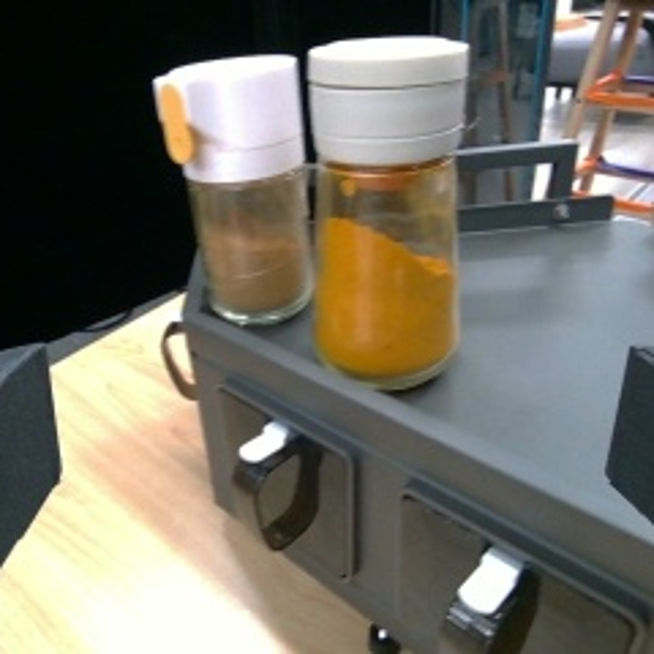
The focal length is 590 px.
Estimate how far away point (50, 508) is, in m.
0.378
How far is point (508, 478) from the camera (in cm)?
18.0
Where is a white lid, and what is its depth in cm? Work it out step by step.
Pixel: (224, 99)
Edges: (165, 130), (297, 111)
Span in the image = √((297 - 165)² + (130 - 111)²) = 133 px
Real span ≈ 6.0 cm
Depth = focal length × real span / span in the image = 590 × 6.0 / 133 = 26.6 cm
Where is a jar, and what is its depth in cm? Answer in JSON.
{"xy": [385, 83], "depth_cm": 20.1}
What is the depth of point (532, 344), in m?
0.281
